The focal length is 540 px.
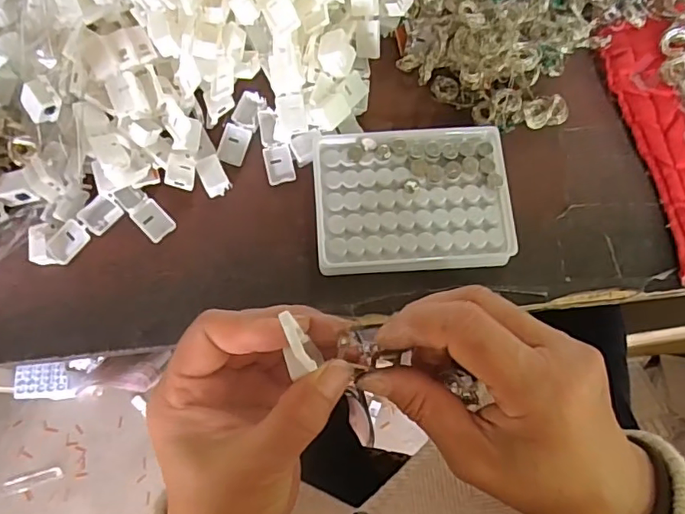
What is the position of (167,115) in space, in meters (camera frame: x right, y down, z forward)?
(-0.124, -0.099, 0.380)

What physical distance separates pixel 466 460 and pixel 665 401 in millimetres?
896

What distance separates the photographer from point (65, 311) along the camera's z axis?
0.364 m

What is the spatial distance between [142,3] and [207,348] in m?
0.256

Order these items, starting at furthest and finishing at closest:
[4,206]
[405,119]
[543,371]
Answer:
[405,119] → [4,206] → [543,371]

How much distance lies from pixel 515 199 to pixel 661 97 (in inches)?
5.51

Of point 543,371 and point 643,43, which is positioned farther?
point 643,43

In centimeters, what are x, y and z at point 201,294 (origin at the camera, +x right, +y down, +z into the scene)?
(-9.6, 2.5, 36.8)

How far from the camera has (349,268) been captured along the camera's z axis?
14.18 inches

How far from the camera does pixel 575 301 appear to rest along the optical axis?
373 millimetres

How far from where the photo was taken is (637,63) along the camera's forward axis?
0.415 meters

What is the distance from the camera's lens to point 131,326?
1.186 feet

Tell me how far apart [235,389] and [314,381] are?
51 millimetres

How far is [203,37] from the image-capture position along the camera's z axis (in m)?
0.361

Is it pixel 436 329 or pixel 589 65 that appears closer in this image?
pixel 436 329

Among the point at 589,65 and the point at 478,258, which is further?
the point at 589,65

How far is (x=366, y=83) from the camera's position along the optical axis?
40.2cm

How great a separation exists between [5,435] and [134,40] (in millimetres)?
931

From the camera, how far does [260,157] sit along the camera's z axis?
0.394 m

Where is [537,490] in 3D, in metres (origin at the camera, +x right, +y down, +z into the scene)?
(0.077, 0.092, 0.213)

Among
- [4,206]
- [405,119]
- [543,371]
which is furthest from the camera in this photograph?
[405,119]

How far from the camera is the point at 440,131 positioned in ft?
1.255

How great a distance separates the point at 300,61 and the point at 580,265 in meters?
0.243
